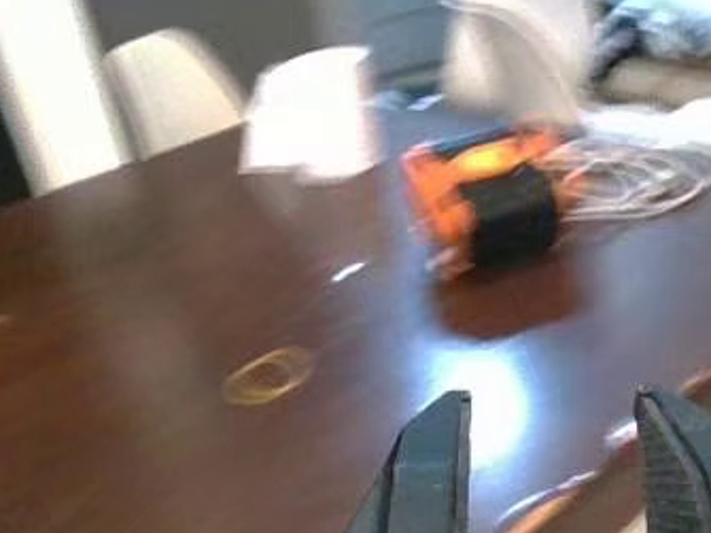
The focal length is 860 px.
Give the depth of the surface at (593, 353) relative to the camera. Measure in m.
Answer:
about 0.479 metres
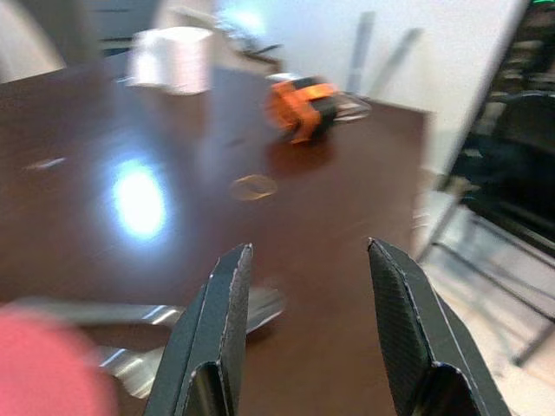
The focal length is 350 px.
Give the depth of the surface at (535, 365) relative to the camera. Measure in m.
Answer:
about 0.983 metres
